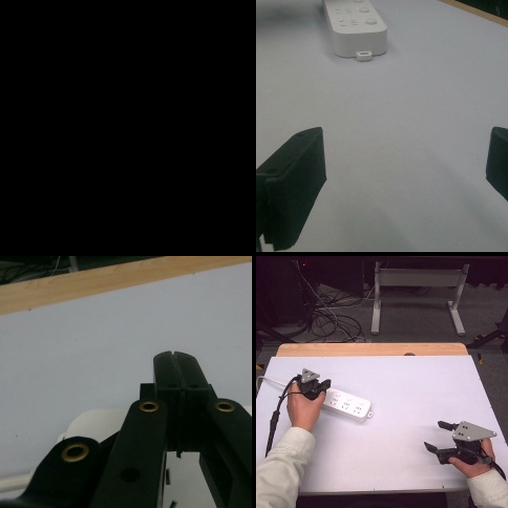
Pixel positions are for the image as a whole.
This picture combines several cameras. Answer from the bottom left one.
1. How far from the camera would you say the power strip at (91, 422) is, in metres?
0.129
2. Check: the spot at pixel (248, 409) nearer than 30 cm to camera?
Yes
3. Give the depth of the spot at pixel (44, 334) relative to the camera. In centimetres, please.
23.0
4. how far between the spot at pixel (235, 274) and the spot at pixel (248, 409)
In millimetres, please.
244
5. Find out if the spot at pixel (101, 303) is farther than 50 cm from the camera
No
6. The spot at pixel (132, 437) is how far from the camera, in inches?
2.5
